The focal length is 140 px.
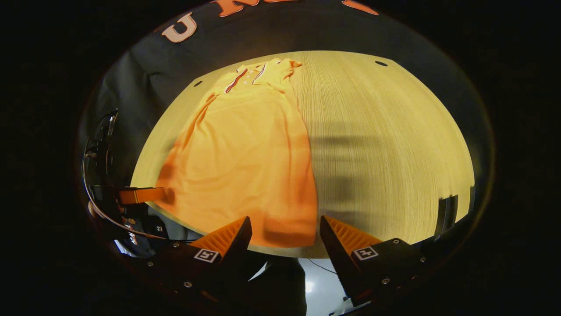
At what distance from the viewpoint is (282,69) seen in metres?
0.313

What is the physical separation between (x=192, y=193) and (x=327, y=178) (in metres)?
0.222

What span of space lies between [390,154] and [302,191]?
0.484 feet

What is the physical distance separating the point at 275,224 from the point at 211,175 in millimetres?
138

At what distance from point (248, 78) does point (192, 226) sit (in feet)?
1.472

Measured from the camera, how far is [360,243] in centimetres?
8.0

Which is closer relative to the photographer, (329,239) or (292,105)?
(329,239)

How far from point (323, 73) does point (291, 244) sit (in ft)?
1.371

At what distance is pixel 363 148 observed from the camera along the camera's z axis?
0.180 metres

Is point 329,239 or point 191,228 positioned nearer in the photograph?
point 329,239

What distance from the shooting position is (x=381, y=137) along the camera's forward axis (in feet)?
0.587

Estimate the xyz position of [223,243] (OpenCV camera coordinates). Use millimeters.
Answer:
(-47, 75, 89)

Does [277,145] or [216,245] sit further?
[277,145]

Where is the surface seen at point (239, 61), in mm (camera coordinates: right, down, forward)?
(-218, -596, 533)

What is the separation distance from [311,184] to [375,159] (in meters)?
0.102

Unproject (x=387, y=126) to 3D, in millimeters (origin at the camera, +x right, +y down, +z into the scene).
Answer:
(182, -68, 184)

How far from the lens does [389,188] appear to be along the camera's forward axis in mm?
146

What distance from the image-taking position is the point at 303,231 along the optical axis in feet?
0.491

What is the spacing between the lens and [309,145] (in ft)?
0.663

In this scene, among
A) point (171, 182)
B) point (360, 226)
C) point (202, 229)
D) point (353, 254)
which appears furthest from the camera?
point (171, 182)

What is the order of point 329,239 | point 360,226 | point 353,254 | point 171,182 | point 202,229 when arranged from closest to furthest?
point 353,254 < point 329,239 < point 360,226 < point 202,229 < point 171,182

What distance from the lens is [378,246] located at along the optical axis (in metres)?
0.064

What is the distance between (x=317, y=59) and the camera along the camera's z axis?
360 mm
